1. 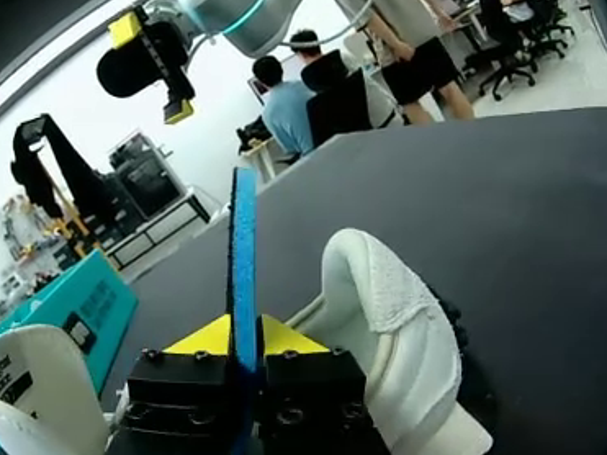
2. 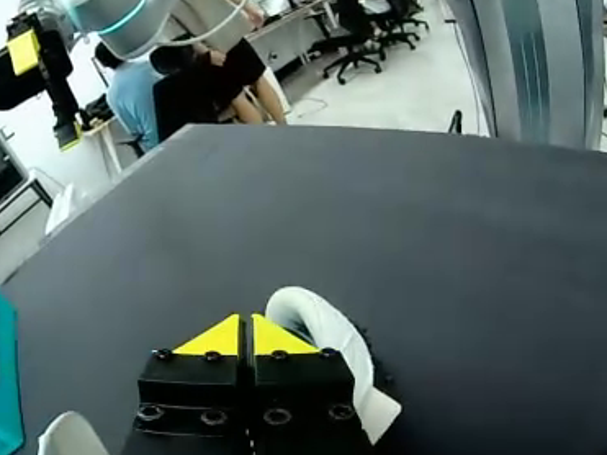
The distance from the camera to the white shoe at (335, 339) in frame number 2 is 0.17 metres.
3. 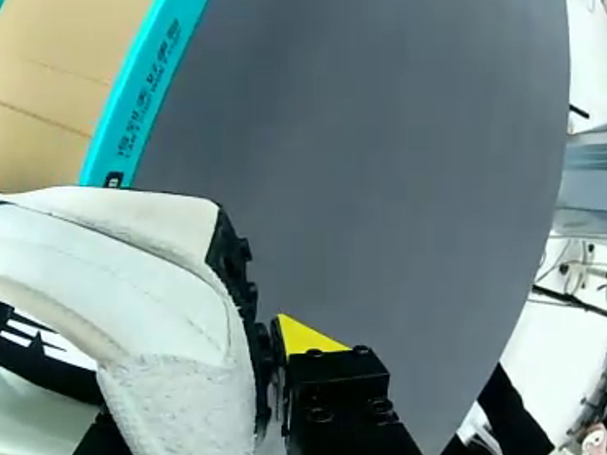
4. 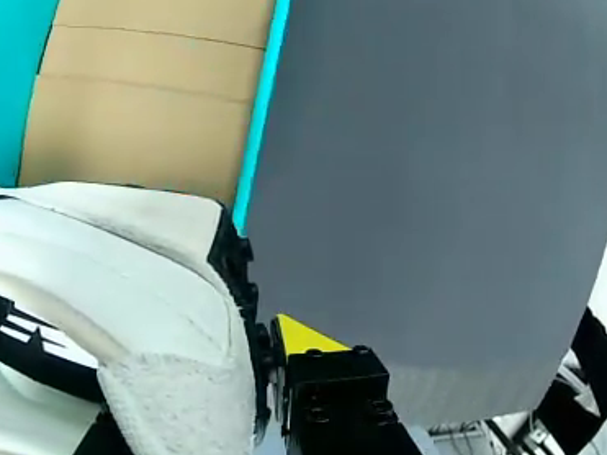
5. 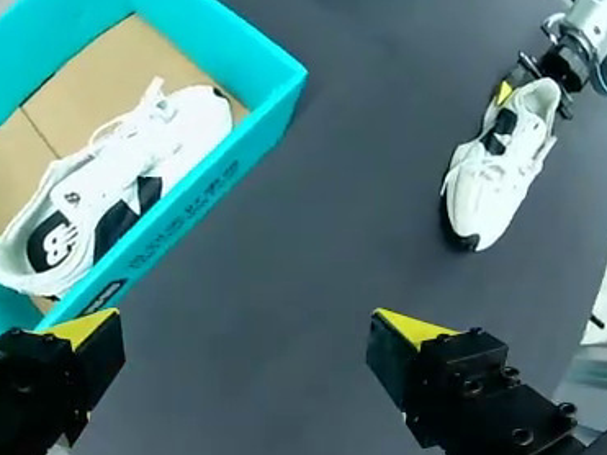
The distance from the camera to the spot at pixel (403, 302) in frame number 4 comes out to 0.42 metres.
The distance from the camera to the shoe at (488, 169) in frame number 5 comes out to 0.38 metres.
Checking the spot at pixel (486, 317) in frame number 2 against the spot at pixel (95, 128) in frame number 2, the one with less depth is the spot at pixel (486, 317) in frame number 2.
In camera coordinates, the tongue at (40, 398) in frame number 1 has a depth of 0.10 metres.
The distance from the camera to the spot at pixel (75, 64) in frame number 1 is 2.47 metres.
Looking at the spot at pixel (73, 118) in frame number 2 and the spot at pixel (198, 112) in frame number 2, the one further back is the spot at pixel (198, 112) in frame number 2.
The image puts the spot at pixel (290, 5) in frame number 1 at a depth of 0.51 metres.
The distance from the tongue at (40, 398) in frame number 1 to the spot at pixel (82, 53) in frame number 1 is 3.50 metres.
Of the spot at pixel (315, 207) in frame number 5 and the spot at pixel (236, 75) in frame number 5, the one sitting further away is the spot at pixel (315, 207) in frame number 5.
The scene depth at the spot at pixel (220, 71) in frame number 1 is 2.87 metres.
